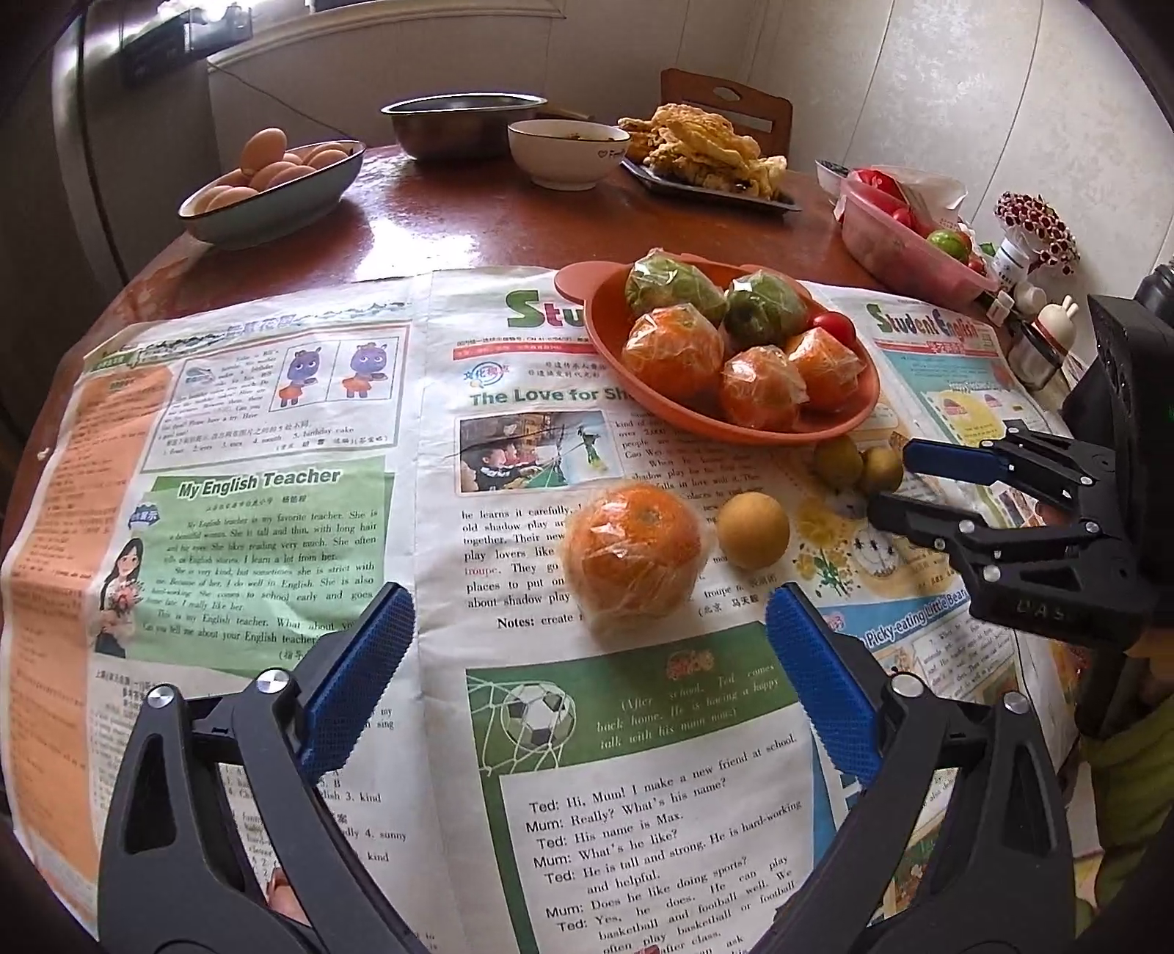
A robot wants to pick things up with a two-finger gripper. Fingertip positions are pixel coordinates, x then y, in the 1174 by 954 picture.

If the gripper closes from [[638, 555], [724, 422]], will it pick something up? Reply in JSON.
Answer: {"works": false, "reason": "finger_hits_object"}

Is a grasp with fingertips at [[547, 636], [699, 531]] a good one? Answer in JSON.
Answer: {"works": true}

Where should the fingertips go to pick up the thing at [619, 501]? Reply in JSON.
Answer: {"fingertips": [[536, 531], [713, 617]]}

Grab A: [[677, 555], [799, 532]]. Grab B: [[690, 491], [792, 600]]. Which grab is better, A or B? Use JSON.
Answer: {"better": "B", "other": "blocked"}

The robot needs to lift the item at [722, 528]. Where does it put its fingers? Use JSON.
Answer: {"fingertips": [[693, 500], [792, 587]]}

